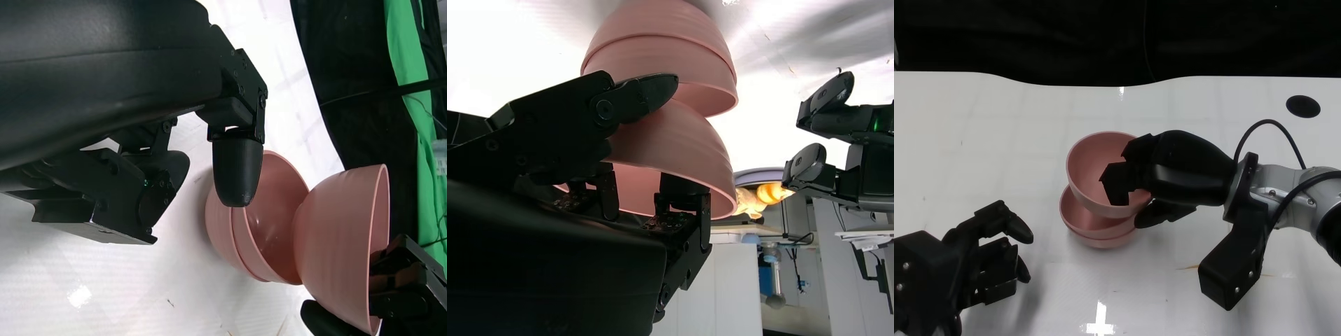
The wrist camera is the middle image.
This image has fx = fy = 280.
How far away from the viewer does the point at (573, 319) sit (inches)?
~2.6 in.
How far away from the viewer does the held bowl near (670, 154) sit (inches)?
~4.7 in.
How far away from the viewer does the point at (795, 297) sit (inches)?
~109.6 in.
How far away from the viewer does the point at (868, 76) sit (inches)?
~12.4 in.
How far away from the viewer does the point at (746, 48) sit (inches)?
~10.6 in.
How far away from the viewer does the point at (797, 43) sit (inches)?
~10.4 in.
